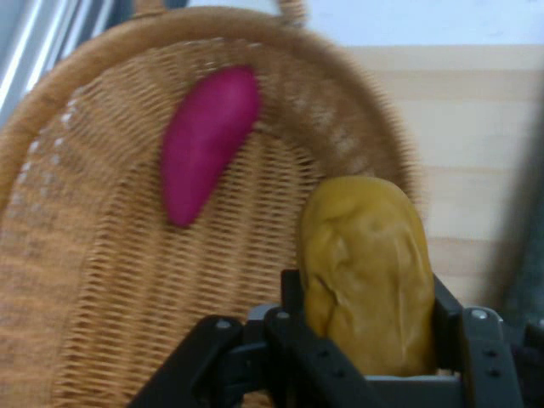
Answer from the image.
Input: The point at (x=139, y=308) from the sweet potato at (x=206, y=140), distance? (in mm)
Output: about 121 millimeters
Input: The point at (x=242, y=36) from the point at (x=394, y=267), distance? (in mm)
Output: about 228 millimeters
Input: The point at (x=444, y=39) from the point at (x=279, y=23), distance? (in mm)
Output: about 121 millimeters
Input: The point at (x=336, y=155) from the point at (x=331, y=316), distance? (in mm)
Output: about 196 millimeters
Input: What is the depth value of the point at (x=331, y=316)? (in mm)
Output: about 145 millimeters
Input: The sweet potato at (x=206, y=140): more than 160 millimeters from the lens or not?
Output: yes
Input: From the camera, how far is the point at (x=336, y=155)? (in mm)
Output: about 330 millimeters
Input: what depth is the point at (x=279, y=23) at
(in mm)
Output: about 313 millimeters
